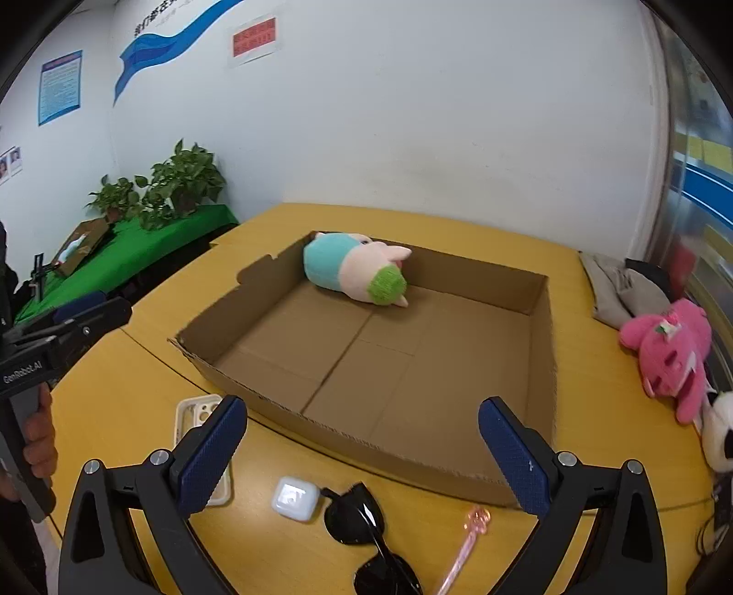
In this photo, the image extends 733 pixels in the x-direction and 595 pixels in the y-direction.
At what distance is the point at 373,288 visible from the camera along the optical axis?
39.5 centimetres

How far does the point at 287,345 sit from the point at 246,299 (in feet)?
0.314

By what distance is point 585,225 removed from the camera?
63.7 centimetres

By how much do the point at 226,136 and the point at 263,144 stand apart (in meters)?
0.224

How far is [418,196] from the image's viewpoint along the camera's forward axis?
82.9cm

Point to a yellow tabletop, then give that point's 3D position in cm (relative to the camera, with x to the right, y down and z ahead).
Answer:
(595, 366), at (37.6, 8.1, 33.4)

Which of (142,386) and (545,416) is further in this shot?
(142,386)

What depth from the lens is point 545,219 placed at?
69.5 centimetres

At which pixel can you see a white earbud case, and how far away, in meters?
(296,498), 0.215 meters

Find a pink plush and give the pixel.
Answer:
(674, 352)

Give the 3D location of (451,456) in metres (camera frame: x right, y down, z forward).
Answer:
(0.092, 0.147, 0.258)

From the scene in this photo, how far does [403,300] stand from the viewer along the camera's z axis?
0.443 m

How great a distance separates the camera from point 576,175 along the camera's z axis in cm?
56.7

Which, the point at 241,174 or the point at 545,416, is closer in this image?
the point at 545,416

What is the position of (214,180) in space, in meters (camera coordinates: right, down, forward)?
(-0.650, -0.596, 1.001)

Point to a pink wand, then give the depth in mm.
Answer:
(467,544), 183 mm

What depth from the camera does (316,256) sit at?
42.8cm

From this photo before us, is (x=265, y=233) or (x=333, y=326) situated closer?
(x=333, y=326)

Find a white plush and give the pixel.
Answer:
(719,435)

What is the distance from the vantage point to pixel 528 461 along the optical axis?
0.065m

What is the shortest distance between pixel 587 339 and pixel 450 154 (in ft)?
2.067

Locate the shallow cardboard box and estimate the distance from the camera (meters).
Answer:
[543, 366], 0.289 meters

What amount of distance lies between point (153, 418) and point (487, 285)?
551mm
